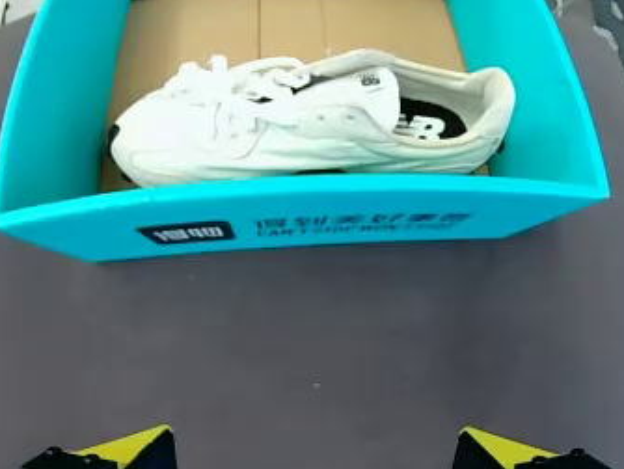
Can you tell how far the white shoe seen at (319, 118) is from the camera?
22.2 cm from the camera.
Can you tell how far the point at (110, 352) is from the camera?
28.3 cm from the camera.
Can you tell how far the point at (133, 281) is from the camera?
29.7 cm from the camera.
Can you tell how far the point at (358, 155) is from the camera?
24.2 cm from the camera.
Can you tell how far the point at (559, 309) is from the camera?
32.5 cm from the camera.
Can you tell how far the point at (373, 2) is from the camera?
37.3 cm from the camera.
